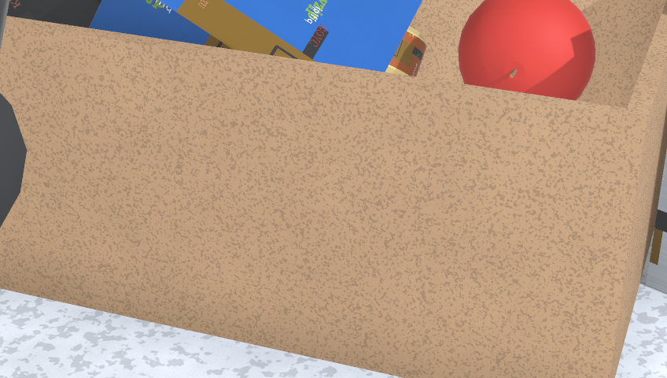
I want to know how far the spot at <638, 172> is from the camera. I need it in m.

~0.583 m

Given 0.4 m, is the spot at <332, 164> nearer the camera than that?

No

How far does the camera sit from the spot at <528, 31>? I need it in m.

~0.745 m

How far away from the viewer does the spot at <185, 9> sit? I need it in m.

~0.655 m

